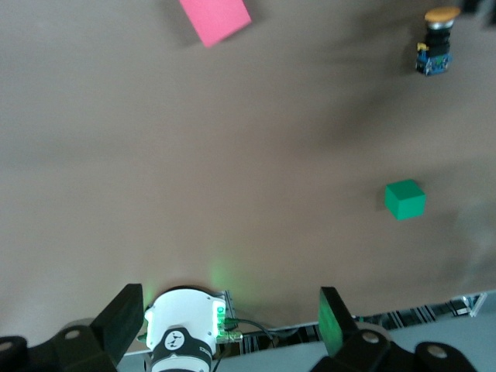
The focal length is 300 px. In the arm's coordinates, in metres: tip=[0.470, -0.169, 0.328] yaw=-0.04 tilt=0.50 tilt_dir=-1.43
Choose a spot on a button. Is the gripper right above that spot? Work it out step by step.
Button: pixel (435, 45)
Where the gripper would land: (219, 108)
Error right in the image ≈ 0.296 m
Error up in the image ≈ 0.081 m
Image right, in the arm's axes = (cos(yaw), sin(yaw)) = (cos(-0.04), sin(-0.04)) = (0.999, -0.040)
Image up, in the arm's axes = (-sin(yaw), cos(yaw)) = (0.040, 0.999)
Move = error right · image right + error up · image up = 0.296 · (0.999, -0.040) + 0.081 · (0.040, 0.999) = (0.299, 0.069) m
Target = tip + move = (0.470, -0.169) + (0.299, 0.069) = (0.769, -0.100) m
Distance to move = √(0.299² + 0.069²) = 0.307 m
Lined up (within 0.02 m)? 0.307 ≥ 0.02, so no
